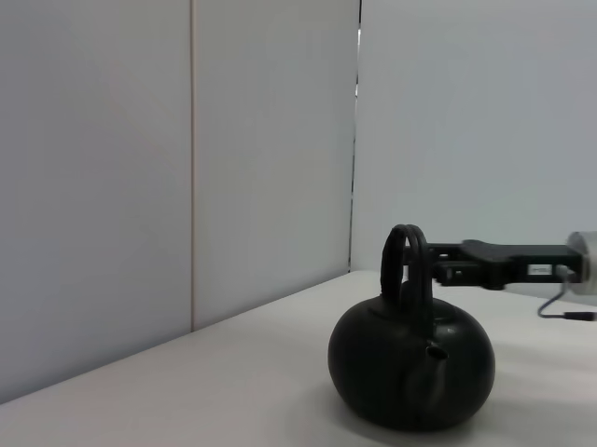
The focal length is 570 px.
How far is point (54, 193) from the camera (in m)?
0.507
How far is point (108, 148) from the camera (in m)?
0.550
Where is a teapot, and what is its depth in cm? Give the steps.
Position in the image: (411, 360)
Opposite edges: (334, 384), (456, 307)
Span in pixels = √((456 - 334)² + (384 - 307)²) = 144 px
Real span ≈ 11.6 cm
Depth = focal length · real span / span in pixels = 570 · 11.6 / 144 = 45.9 cm
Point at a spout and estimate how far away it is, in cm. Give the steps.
Position in the image: (425, 386)
Opposite edges: (414, 370), (444, 386)
Span in pixels = √((444 - 414)² + (386 - 370)²) = 34 px
Real span ≈ 2.5 cm
Depth = focal length · real span / span in pixels = 570 · 2.5 / 34 = 41.9 cm
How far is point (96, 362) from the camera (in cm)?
56.6
